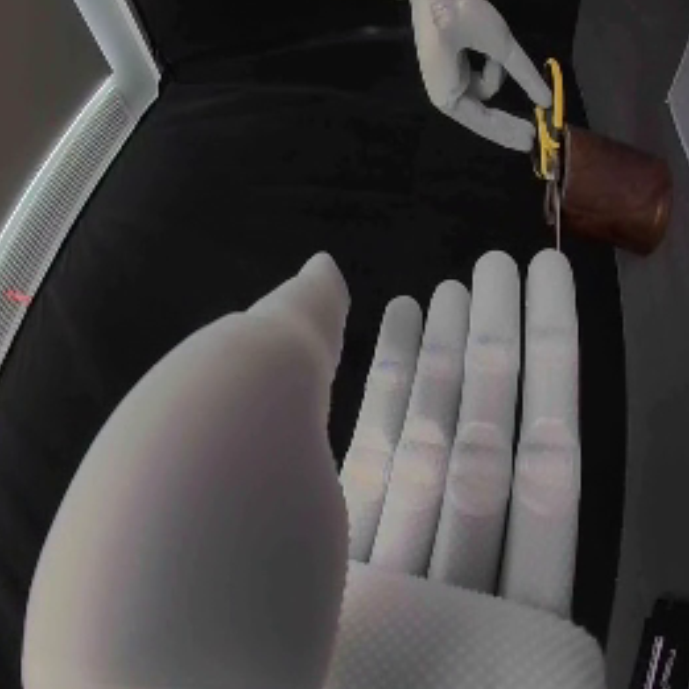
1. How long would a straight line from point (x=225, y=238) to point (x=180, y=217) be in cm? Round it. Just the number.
21
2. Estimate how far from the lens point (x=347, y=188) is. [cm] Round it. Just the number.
92
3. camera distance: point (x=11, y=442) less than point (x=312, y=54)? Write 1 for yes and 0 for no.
1
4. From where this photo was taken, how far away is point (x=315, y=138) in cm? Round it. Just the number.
102
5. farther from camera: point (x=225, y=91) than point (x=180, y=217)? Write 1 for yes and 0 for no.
1
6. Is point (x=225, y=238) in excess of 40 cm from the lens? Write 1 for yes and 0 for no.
1
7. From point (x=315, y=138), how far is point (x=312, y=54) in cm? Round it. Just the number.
43
